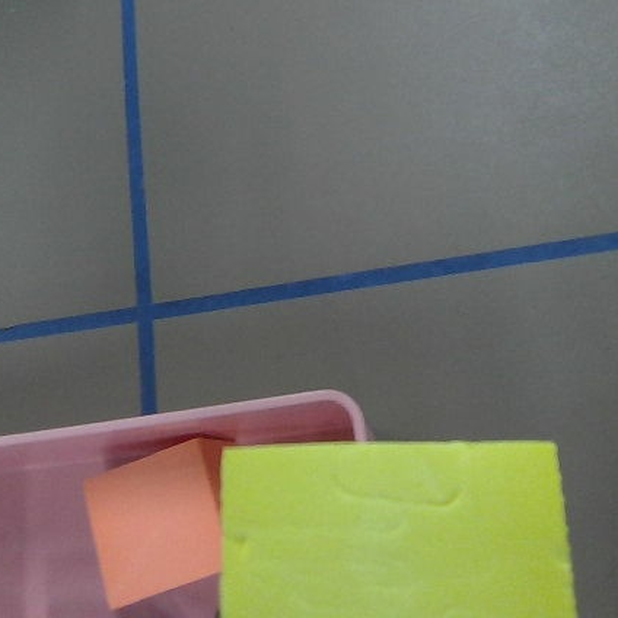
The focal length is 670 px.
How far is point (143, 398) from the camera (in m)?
0.40
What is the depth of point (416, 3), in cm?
42.7
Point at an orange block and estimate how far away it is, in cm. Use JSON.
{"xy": [152, 507], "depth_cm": 31.6}
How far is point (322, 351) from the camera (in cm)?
38.2
